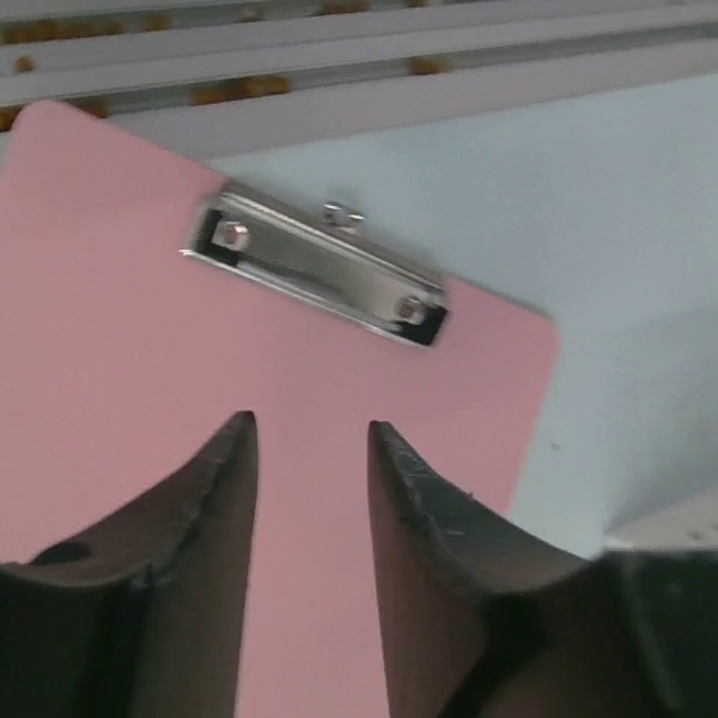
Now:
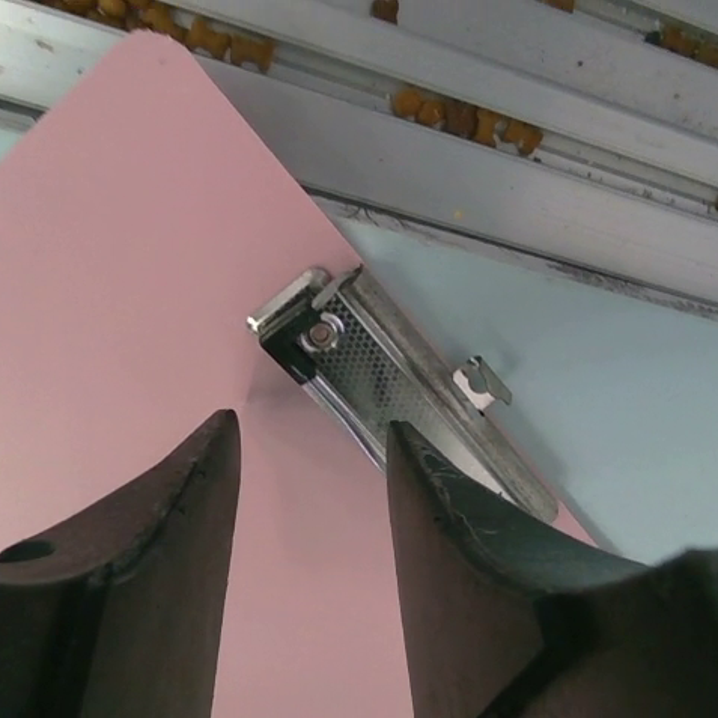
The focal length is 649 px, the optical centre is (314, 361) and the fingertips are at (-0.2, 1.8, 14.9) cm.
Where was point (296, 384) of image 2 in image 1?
[231, 270]
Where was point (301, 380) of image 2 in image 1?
[231, 264]
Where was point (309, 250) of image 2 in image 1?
[196, 187]
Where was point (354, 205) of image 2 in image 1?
[208, 154]
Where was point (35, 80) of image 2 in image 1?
out of view
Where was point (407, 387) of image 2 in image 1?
[303, 244]
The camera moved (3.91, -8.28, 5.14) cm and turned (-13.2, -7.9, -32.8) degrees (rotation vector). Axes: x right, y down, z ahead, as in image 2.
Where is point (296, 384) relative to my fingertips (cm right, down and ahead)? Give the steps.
In image 1: (231, 270)
Lens distortion: small
Corrected for the turn = (231, 270) rotated by (13.2, 7.9, 32.8) degrees = (424, 111)
Shift in y = 111 - 384 = -273 px
Pixels from centre = 111 - 361 = -250 px
Depth = (focal length * move down - pixels from centre * move ahead) / shift = (649 * (-8.28) - (-250) * 5.14) / (-273) = (-5373.72 - (-1285)) / (-273) = -4088.72 / (-273) = 15.0 cm
Right of the camera = (x - centre x) * depth / focal length = (296 - 314) * 15.0 / 649 = -0.4 cm
Down from the camera = (y - centre y) * depth / focal length = (384 - 361) * 15.0 / 649 = 0.5 cm
From the fingertips = (right, down, depth) - fingertips = (-0.4, 0.5, 15.0) - (-0.2, 1.8, 14.9) = (-0.2, -1.3, 0.1) cm
Would the fingertips close on that exact spot? maybe
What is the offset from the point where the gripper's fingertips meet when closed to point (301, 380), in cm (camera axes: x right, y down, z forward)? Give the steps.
In image 1: (231, 264)
Lens distortion: small
Corrected for the turn = (231, 264) rotated by (13.2, 7.9, 32.8) degrees = (428, 105)
Shift in y = 105 - 380 = -275 px
Pixels from centre = 105 - 361 = -256 px
Depth = (focal length * move down - pixels from centre * move ahead) / shift = (649 * (-8.28) - (-256) * 5.14) / (-275) = (-5373.72 - (-1315.84)) / (-275) = -4057.88 / (-275) = 14.8 cm
Right of the camera = (x - centre x) * depth / focal length = (301 - 314) * 14.8 / 649 = -0.3 cm
Down from the camera = (y - centre y) * depth / focal length = (380 - 361) * 14.8 / 649 = 0.4 cm
From the fingertips = (right, down, depth) - fingertips = (-0.3, 0.4, 14.8) - (-0.2, 1.8, 14.9) = (-0.1, -1.4, -0.1) cm
Would the fingertips close on that exact spot? maybe
